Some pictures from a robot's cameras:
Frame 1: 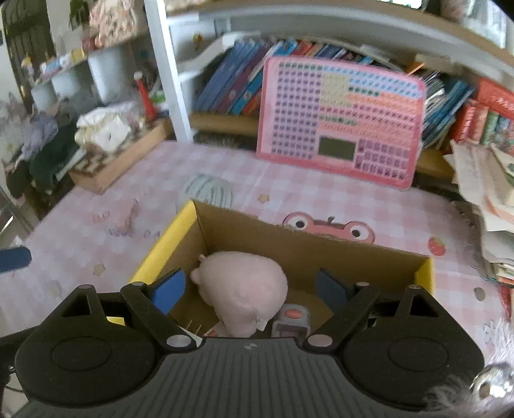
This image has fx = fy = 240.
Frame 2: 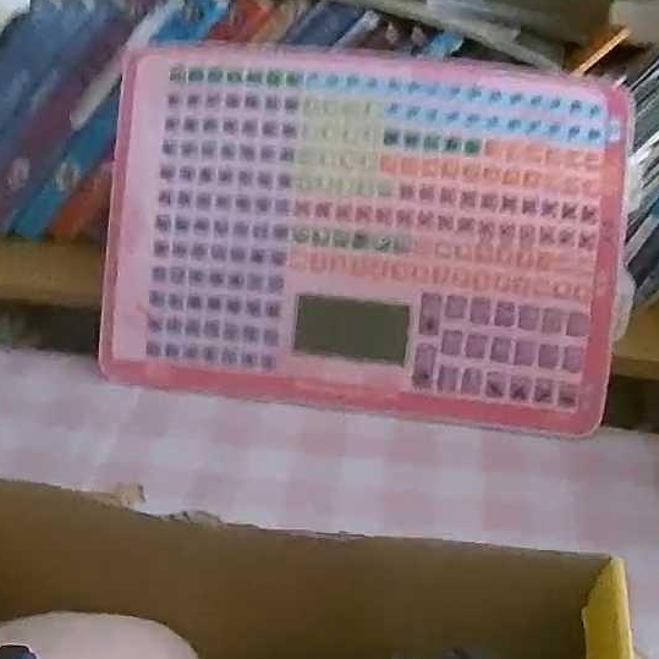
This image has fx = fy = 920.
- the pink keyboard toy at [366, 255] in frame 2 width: 0.216 metres.
